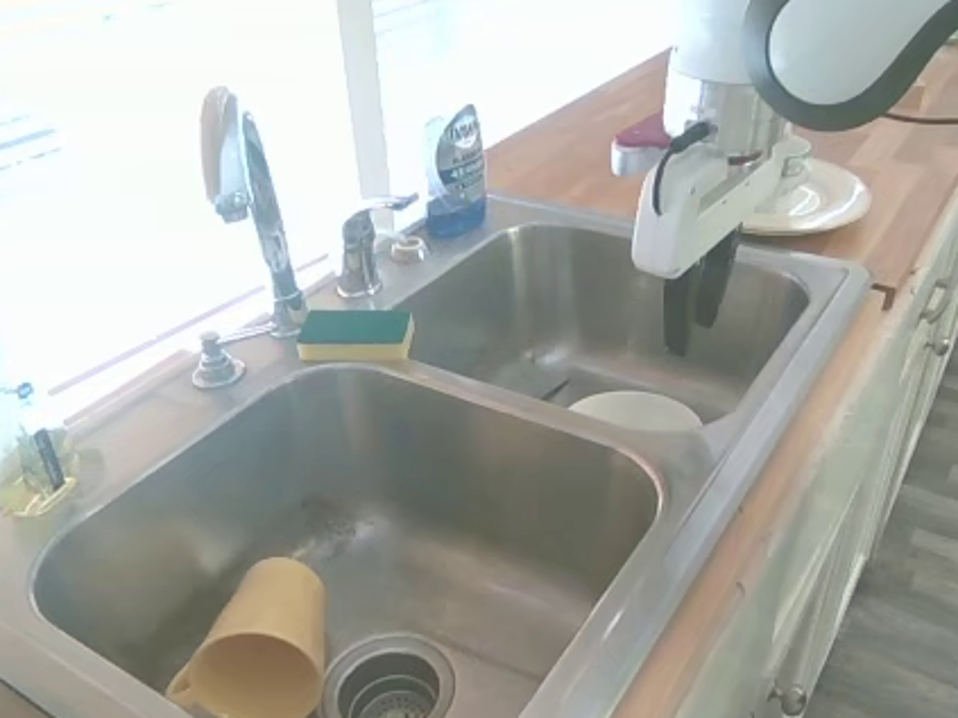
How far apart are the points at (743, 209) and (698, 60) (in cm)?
14.2
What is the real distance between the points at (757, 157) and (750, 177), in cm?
4.4
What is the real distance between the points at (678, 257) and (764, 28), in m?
0.167
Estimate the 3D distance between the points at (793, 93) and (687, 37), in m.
0.133
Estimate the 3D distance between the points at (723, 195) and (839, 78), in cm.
17.9
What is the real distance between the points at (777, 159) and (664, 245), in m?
0.184
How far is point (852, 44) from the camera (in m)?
0.466
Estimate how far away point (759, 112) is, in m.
0.605
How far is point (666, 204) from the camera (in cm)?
59.8
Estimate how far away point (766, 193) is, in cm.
73.3
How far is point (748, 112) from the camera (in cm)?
60.3
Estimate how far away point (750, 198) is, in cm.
70.4
